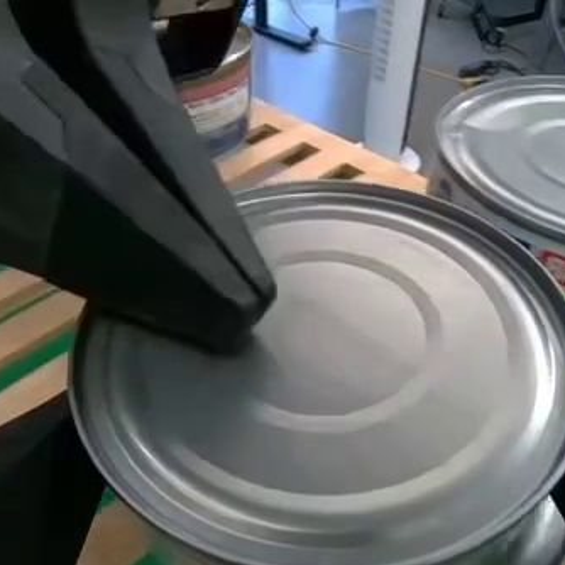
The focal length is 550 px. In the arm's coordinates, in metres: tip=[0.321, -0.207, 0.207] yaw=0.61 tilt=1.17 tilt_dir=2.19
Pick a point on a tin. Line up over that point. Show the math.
Tin: at (337, 464)
Going straight down, the gripper lands at: (323, 400)
Offset right in the image ≈ -0.001 m
Offset up in the image ≈ -0.025 m
Image right, in the arm's axes = (cos(yaw), sin(yaw)) = (cos(0.61), sin(0.61)) = (0.820, 0.573)
Image up, in the arm's axes = (-sin(yaw), cos(yaw)) = (-0.573, 0.820)
Move = offset right × image right + offset up × image up = -0.001 × (0.820, 0.573) + (-0.025) × (-0.573, 0.820) = (0.014, -0.021) m
Target = tip + move = (0.321, -0.207) + (0.014, -0.021) = (0.335, -0.228) m
Length of the move = √(0.014² + (-0.021)²) = 0.025 m
Lined up before the move (within 0.02 m)? 0.025 ≥ 0.02, so no
